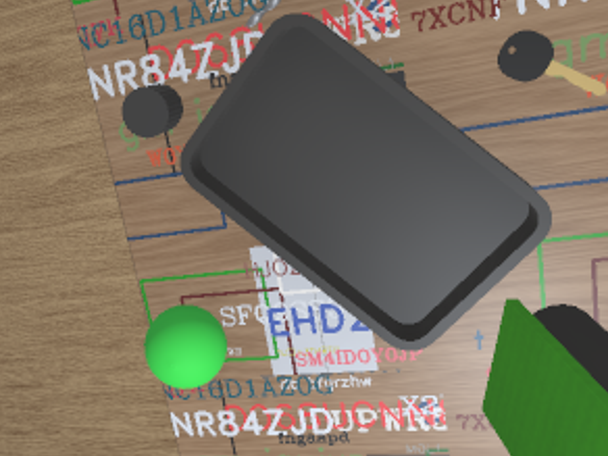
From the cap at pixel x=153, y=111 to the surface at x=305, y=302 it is 16.5 centimeters.
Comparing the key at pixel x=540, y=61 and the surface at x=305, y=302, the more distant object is the surface at x=305, y=302.
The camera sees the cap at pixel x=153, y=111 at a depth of 37.1 centimeters.
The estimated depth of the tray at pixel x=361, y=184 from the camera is 39.8 centimeters.
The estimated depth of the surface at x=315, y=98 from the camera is 38.6 centimeters.
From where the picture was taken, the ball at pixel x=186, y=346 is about 39.0 centimeters away.
